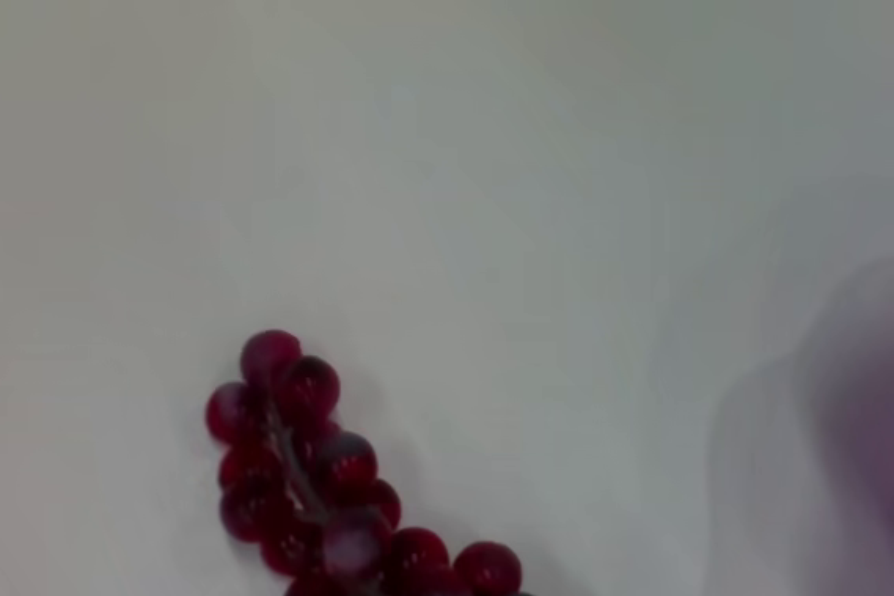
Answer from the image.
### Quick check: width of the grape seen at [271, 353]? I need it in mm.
Something like 16 mm.

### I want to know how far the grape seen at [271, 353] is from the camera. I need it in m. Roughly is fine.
0.25 m.

